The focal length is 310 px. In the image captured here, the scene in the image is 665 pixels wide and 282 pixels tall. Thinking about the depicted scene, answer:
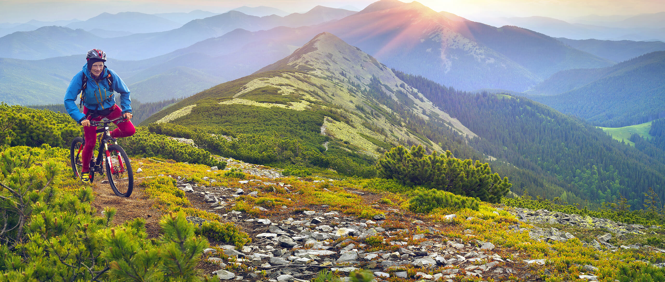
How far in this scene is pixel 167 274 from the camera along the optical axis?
3.49m

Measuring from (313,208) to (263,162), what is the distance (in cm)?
1535

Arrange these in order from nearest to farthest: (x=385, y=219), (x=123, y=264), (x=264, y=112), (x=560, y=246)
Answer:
(x=123, y=264) → (x=560, y=246) → (x=385, y=219) → (x=264, y=112)

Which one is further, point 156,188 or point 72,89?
point 156,188

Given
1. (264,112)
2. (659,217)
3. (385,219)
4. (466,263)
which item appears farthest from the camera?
(264,112)

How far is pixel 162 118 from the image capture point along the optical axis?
62.1 meters

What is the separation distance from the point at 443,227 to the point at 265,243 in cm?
575

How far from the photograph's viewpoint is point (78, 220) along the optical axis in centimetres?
411

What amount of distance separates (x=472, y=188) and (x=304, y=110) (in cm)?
5015

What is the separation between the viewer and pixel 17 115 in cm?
1437

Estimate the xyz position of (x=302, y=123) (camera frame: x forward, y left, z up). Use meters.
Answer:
(54.03, 5.22, 2.98)

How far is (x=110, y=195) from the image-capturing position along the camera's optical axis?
909 cm

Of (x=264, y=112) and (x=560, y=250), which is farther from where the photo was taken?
(x=264, y=112)

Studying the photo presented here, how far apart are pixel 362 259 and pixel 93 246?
16.5 feet

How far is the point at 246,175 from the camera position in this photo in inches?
650

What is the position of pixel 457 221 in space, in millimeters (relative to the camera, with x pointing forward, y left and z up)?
(10609, -4257, -2743)

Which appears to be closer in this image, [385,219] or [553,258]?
[553,258]

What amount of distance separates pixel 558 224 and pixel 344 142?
42.4 meters

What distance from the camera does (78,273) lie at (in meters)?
3.63

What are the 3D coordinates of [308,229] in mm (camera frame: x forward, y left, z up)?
(9148, 700, -2618)

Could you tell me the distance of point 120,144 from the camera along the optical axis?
20.0 metres

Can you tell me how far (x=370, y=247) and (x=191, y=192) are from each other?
7.50 metres

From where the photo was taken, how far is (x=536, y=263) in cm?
701
